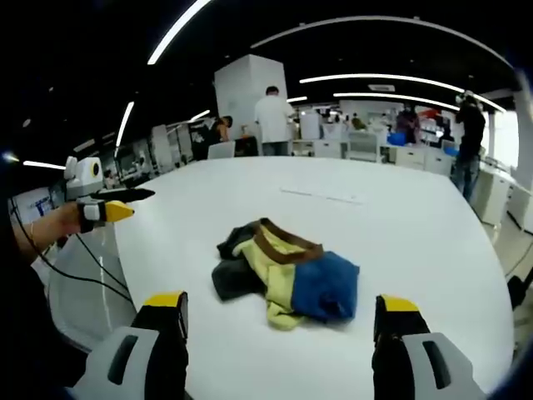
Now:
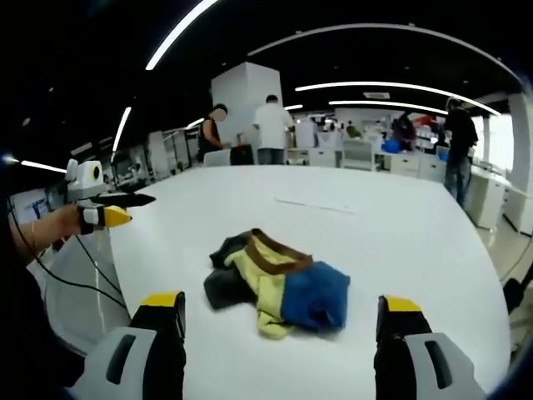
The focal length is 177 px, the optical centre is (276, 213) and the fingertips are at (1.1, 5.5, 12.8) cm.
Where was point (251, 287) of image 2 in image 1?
[261, 278]
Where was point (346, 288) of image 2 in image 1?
[356, 278]
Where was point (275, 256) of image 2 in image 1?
[284, 245]
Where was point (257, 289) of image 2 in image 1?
[267, 279]
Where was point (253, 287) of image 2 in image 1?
[262, 278]
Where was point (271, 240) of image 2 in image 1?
[279, 229]
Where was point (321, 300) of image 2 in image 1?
[331, 291]
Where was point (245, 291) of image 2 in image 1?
[254, 281]
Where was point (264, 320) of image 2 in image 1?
[274, 311]
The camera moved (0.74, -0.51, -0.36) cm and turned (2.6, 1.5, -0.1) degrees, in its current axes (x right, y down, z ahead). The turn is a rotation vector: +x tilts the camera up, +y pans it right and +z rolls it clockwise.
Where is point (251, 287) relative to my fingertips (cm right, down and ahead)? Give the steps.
In image 1: (261, 278)
Lens distortion: small
Without the rotation = (261, 278) rotated by (-2.6, -1.5, 0.1) degrees = (256, 287)
Disparity in x = 256 − 251 = 5 px, too small to triangulate
Depth by eye ≈ 24.7 cm
Right of the camera ≈ -3.7 cm
Down from the camera ≈ 11.1 cm
Offset = (right, down, depth) − fingertips = (-3.7, 11.1, 24.7) − (1.1, 5.5, 12.8) = (-4.8, 5.6, 11.9) cm
Would the fingertips close on that exact spot? no
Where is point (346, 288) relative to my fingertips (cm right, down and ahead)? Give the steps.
In image 1: (356, 278)
Lens distortion: too large to triangulate
Depth by eye ≈ 23.2 cm
Right of the camera ≈ 10.4 cm
Down from the camera ≈ 11.2 cm
Offset = (right, down, depth) − fingertips = (10.4, 11.2, 23.2) − (1.1, 5.5, 12.8) = (9.3, 5.7, 10.4) cm
Would the fingertips close on that exact spot? no
